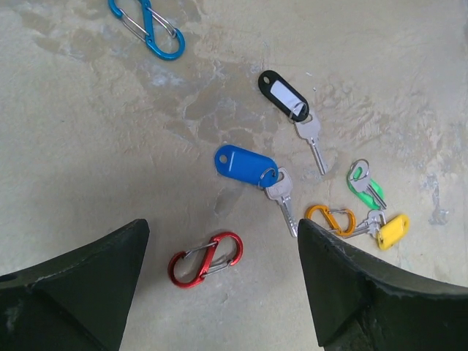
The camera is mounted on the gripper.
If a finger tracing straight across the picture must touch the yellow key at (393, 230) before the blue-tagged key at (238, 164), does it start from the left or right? Right
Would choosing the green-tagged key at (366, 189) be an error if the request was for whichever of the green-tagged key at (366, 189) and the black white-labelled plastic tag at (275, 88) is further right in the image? No
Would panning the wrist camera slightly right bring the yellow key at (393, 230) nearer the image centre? Yes
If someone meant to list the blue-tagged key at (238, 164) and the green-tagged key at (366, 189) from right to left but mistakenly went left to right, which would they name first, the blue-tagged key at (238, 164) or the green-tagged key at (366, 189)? The blue-tagged key
